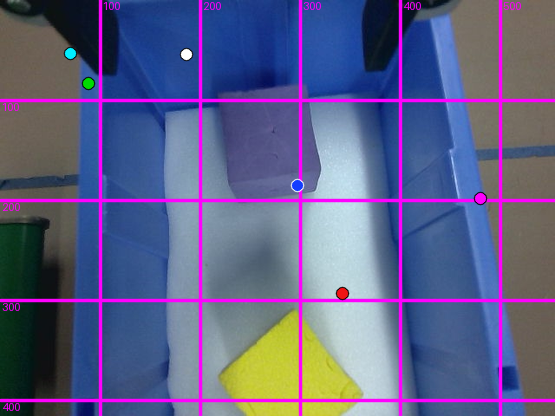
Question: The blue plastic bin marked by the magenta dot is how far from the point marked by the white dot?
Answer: I'd say 199 mm.

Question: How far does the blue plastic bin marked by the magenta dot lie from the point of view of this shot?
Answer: The camera is 196 mm from the blue plastic bin marked by the magenta dot.

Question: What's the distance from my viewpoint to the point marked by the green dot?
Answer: It's roughly 212 mm from the lens.

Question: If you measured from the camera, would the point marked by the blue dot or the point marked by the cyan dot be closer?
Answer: The point marked by the blue dot is nearer.

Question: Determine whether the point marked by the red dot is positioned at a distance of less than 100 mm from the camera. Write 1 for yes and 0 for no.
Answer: 0

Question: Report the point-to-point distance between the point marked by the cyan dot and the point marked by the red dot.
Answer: I get 323 mm.

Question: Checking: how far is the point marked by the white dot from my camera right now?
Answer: The camera is 265 mm from the point marked by the white dot.

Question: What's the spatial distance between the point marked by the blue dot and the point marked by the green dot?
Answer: It's about 141 mm.

